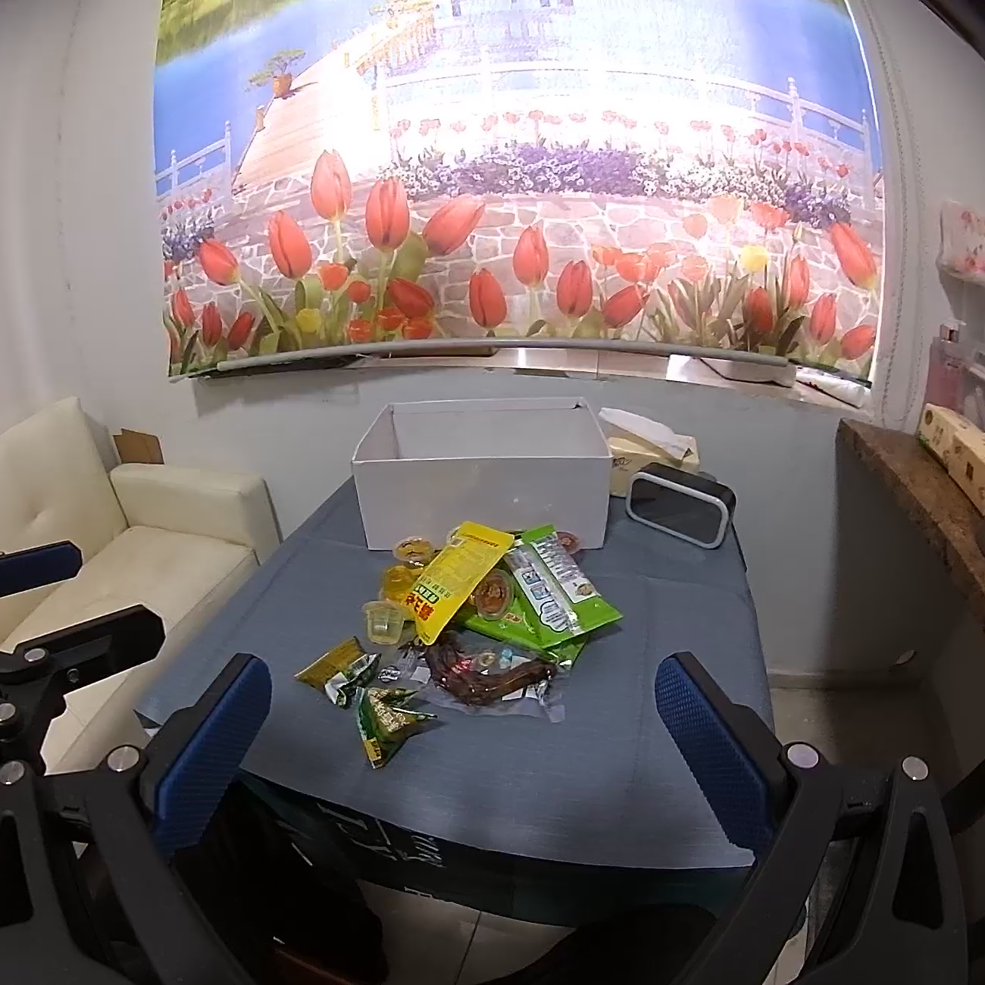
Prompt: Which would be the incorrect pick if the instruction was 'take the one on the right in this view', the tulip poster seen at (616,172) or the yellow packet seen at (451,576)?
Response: the yellow packet

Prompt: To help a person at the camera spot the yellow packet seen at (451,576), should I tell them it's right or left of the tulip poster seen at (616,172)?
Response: left

